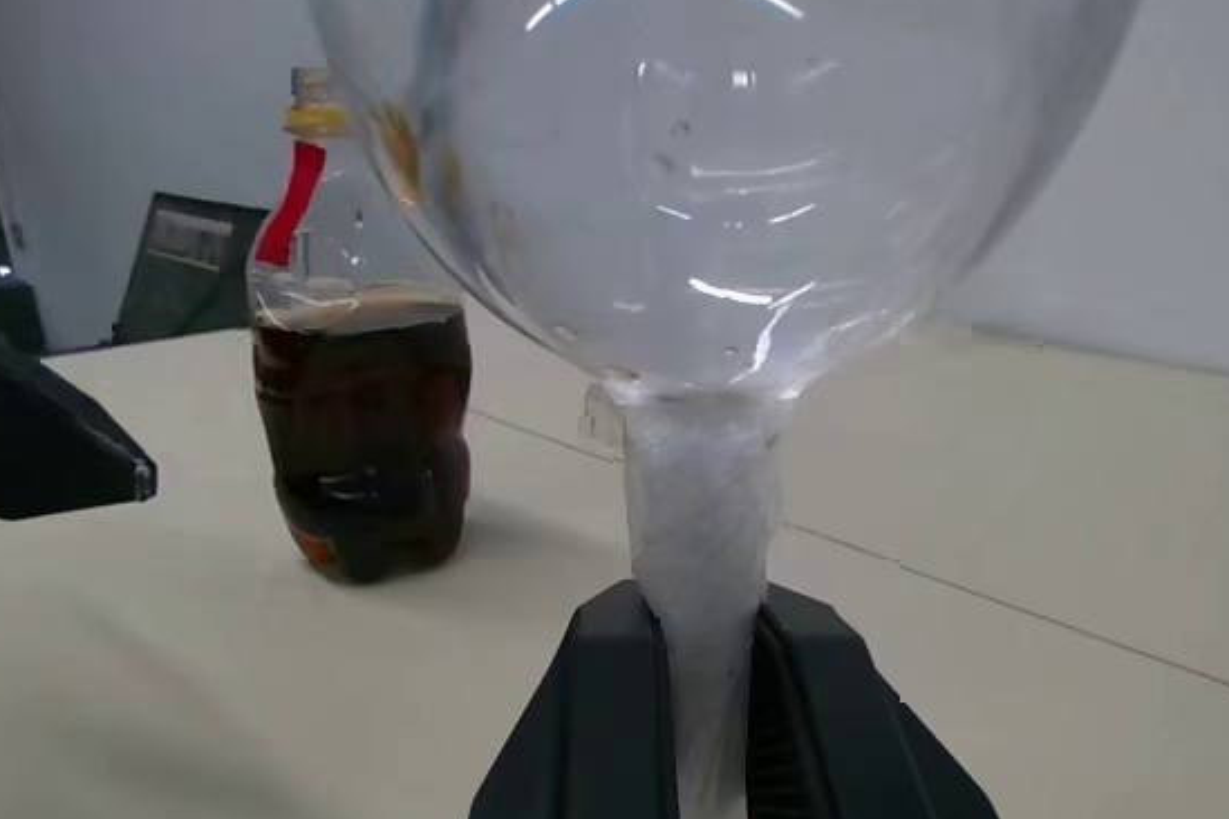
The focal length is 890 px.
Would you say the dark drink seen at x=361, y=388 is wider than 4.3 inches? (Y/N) N
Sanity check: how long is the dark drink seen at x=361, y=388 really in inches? roughly 3.5 inches
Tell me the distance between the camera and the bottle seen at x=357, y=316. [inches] roughly 10.2 inches
